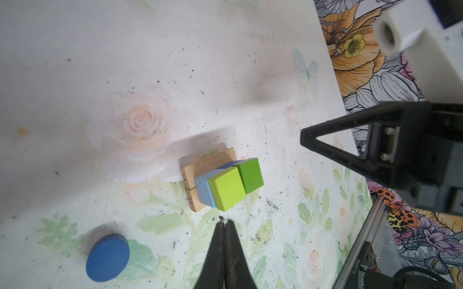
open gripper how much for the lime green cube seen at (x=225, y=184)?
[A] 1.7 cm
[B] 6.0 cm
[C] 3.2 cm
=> C
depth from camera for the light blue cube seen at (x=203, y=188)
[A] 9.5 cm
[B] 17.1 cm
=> B
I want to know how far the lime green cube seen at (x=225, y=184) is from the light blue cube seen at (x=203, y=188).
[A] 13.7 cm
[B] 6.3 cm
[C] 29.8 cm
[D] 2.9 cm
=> D
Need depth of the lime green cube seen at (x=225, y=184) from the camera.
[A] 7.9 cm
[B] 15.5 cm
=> B
